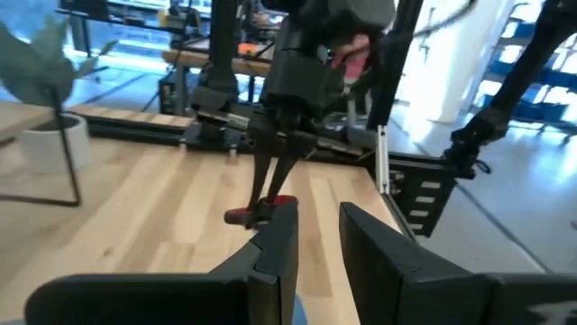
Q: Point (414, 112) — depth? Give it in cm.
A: 403.2
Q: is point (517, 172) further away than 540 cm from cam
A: no
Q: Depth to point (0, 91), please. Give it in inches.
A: 16.2
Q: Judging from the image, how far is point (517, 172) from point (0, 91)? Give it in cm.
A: 406.1
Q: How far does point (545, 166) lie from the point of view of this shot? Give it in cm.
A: 356.2
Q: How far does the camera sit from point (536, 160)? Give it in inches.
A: 146.5
